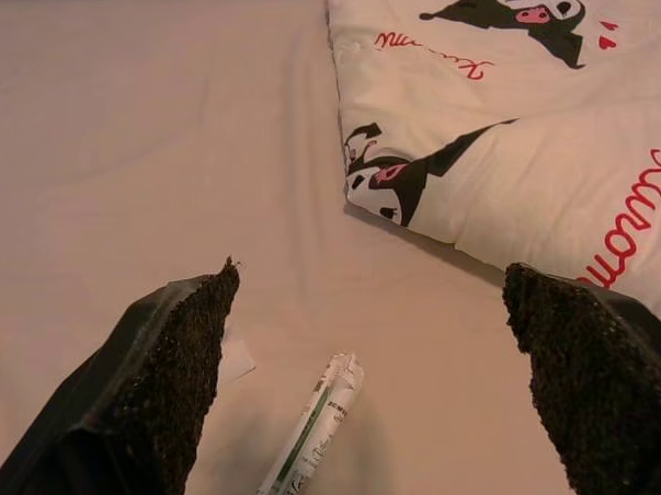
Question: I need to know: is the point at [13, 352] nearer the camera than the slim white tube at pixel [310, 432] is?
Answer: No.

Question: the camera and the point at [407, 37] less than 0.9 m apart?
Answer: Yes.

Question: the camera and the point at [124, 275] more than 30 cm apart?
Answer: Yes.

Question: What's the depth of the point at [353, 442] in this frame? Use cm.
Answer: 31.4

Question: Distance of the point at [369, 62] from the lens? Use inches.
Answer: 20.6

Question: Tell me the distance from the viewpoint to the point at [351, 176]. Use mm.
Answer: 434

